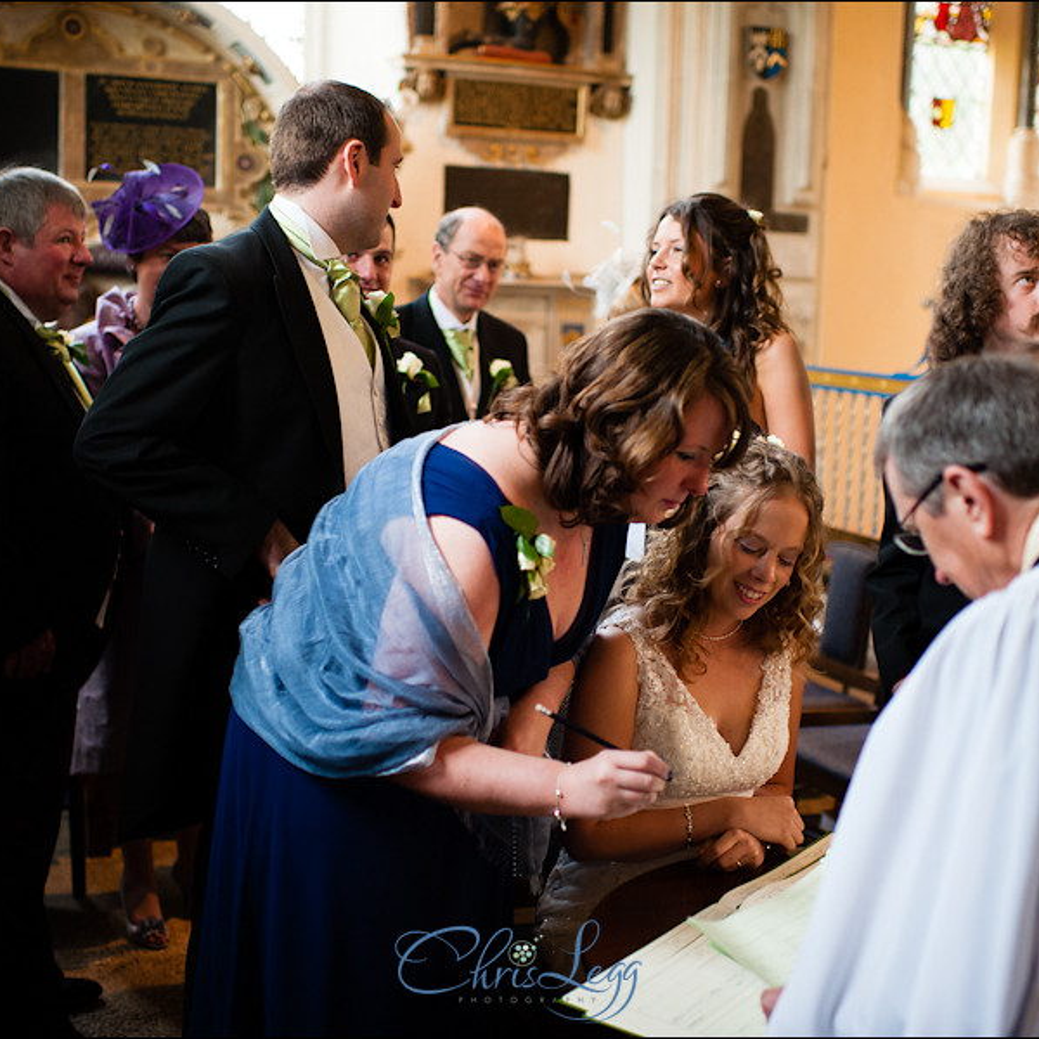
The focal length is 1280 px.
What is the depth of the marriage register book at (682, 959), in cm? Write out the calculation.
Edge pixels: (565, 1005), (830, 838)
Real size ≈ 36.3 cm
Size in the image = √((830 - 565)² + (1005 - 838)²) = 313 px
Distance = focal length × real size / size in the image = 1280 × 36.3 / 313 = 148.4 cm
